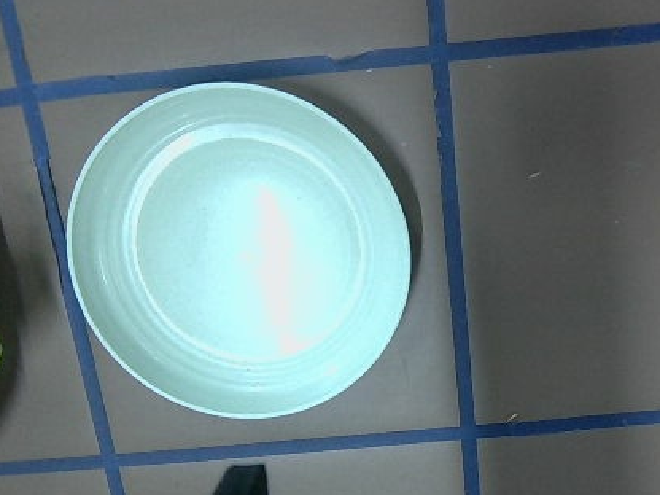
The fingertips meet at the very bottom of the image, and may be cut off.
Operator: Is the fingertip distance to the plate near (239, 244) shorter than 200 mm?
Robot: No.
